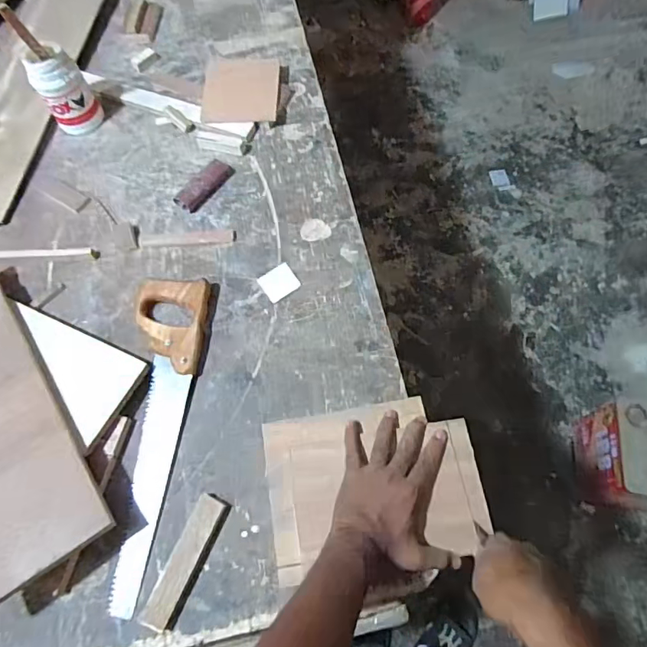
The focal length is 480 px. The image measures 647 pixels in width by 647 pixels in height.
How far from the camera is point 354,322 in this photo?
68.6 cm

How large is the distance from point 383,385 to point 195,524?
0.291m

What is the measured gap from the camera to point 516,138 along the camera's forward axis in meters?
1.848

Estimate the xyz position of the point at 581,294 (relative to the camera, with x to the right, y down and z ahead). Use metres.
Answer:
(0.861, -0.095, 1.583)

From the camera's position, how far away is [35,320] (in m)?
0.668

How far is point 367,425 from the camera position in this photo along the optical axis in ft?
2.017

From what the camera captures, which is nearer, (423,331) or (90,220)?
(90,220)

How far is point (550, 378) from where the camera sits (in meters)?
1.469

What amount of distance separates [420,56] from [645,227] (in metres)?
1.148

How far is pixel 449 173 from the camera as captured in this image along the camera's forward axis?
1795 millimetres

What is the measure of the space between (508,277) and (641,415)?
0.616 m

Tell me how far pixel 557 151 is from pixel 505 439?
1153 millimetres

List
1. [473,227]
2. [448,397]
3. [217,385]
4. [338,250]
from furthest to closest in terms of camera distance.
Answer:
[473,227] > [448,397] > [338,250] > [217,385]

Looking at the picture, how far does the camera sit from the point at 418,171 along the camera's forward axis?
1.822 m

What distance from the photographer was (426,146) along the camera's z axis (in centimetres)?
185.3

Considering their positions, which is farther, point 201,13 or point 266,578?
point 201,13

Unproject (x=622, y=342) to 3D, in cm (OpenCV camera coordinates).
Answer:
(94.8, 6.2, 150.3)

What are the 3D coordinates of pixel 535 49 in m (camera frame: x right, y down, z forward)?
(0.905, -1.165, 2.019)

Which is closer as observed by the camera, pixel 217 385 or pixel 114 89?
pixel 217 385

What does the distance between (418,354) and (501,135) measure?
3.263 feet

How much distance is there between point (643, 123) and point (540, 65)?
469 millimetres

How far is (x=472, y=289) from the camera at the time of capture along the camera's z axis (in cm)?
155.0

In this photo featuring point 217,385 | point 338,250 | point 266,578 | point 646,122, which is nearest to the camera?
point 266,578
